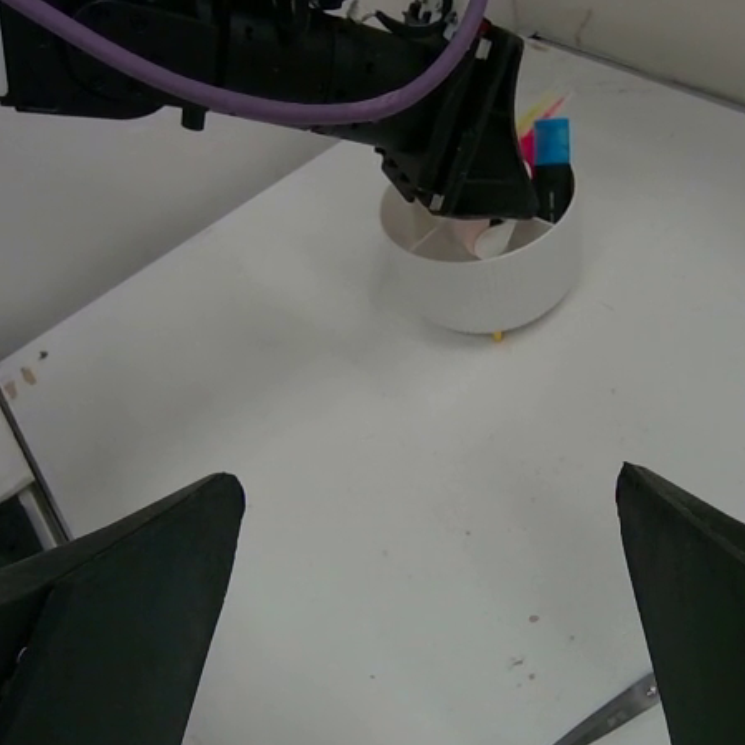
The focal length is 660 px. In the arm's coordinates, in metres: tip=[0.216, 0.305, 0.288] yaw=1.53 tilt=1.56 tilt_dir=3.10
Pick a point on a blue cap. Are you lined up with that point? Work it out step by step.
Blue cap: at (553, 130)
Where the gripper would land, going straight down: (535, 742)
Offset right in the picture ≈ 0.060 m
Offset up in the picture ≈ 0.366 m
Picture right, in the arm's axes = (cos(yaw), sin(yaw)) = (cos(1.53), sin(1.53)) = (0.041, 0.999)
Picture up, in the arm's axes = (-sin(yaw), cos(yaw)) = (-0.999, 0.041)
Move = offset right × picture right + offset up × picture up = 0.060 × (0.041, 0.999) + 0.366 × (-0.999, 0.041) = (-0.363, 0.075) m
Goal = tip + move = (0.216, 0.305) + (-0.363, 0.075) = (-0.147, 0.380) m
Length of the move = √((-0.363)² + 0.075²) = 0.371 m
Lined up (within 0.02 m)? 0.371 ≥ 0.02, so no
